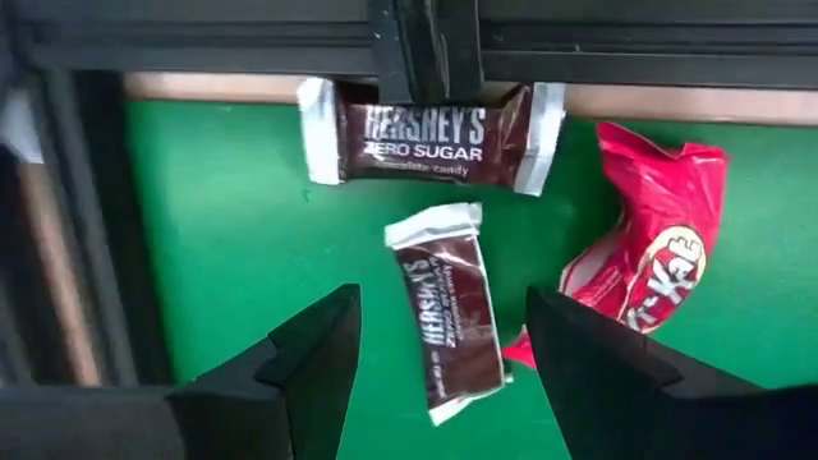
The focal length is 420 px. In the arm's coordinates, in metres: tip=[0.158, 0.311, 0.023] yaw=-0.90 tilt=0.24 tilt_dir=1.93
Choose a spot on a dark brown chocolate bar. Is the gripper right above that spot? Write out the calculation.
Dark brown chocolate bar: at (432, 240)
Spot straight below the gripper: (458, 280)
Offset right in the image ~ -0.008 m
Offset up in the image ~ 0.011 m
Image right, in the arm's axes = (cos(yaw), sin(yaw)) = (cos(-0.90), sin(-0.90)) = (0.622, -0.783)
Image up, in the arm's axes = (-sin(yaw), cos(yaw)) = (0.783, 0.622)
Move = offset right * image right + offset up * image up = -0.008 * (0.622, -0.783) + 0.011 * (0.783, 0.622) = (0.004, 0.013) m
Goal = tip + move = (0.158, 0.311) + (0.004, 0.013) = (0.162, 0.324) m
Distance to move = sqrt(0.004**2 + 0.013**2) = 0.014 m
Lined up (within 0.02 m)? 0.014 < 0.02, so yes
